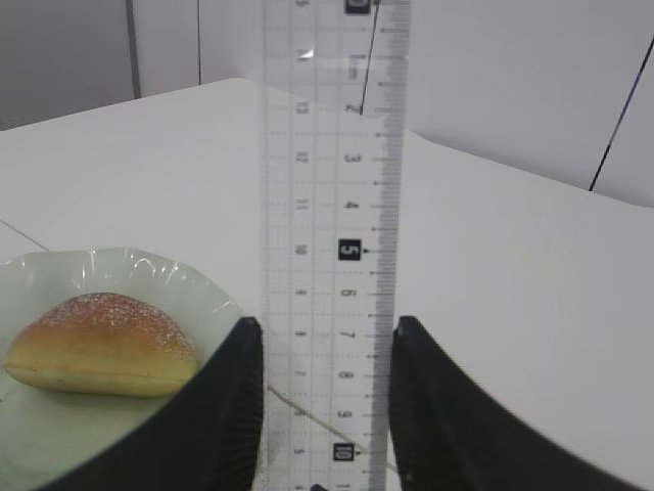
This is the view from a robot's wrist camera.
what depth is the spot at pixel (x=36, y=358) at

approx. 308 mm

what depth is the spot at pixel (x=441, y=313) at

approx. 458 mm

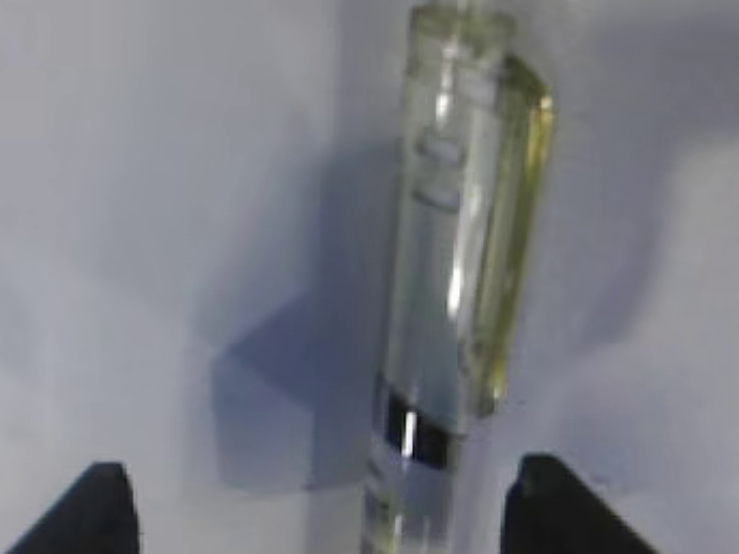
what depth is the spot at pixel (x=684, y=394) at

approx. 131 mm

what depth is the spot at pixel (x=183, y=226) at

approx. 120 mm

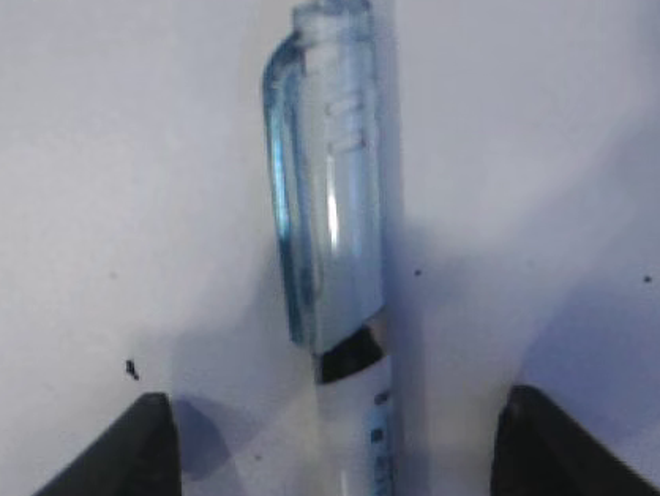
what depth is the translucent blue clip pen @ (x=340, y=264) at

approx. 112 mm

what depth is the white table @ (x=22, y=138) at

approx. 118 mm

